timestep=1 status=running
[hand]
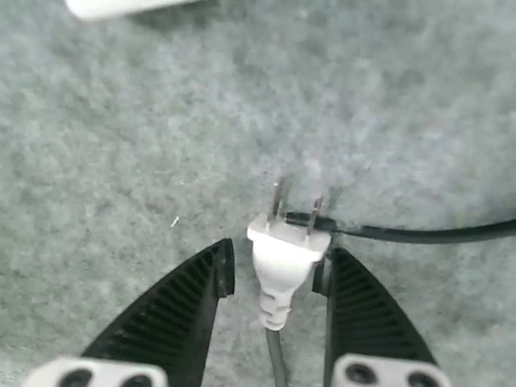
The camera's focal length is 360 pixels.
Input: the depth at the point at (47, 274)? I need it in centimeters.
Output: The photo places the point at (47, 274) at a depth of 14.2 centimeters.
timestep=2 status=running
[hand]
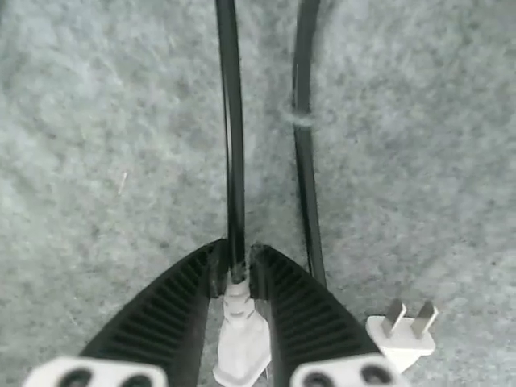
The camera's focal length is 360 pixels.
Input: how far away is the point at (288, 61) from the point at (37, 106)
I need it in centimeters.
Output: The estimated distance from the point at (288, 61) to the point at (37, 106) is 7.5 centimeters.
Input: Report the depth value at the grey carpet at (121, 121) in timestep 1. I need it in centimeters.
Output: The photo places the grey carpet at (121, 121) in timestep 1 at a depth of 11.1 centimeters.
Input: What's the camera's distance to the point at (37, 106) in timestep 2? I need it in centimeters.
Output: The point at (37, 106) in timestep 2 sits 10.7 centimeters from the camera.
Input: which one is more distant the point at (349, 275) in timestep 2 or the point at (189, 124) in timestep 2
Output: Of the point at (349, 275) in timestep 2 and the point at (189, 124) in timestep 2, the one sitting further away is the point at (349, 275) in timestep 2.
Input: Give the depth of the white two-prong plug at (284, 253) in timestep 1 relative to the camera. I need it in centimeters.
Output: Looking through the camera, the white two-prong plug at (284, 253) in timestep 1 is about 10.9 centimeters away.
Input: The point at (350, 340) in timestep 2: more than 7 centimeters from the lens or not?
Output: yes
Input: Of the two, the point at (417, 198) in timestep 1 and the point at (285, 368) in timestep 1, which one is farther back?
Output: Of the point at (417, 198) in timestep 1 and the point at (285, 368) in timestep 1, the camera is farther from the point at (285, 368) in timestep 1.
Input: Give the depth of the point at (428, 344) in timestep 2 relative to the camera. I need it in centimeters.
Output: The point at (428, 344) in timestep 2 sits 13.8 centimeters from the camera.
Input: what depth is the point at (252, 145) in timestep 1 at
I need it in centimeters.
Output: The point at (252, 145) in timestep 1 has a depth from the camera of 10.9 centimeters.
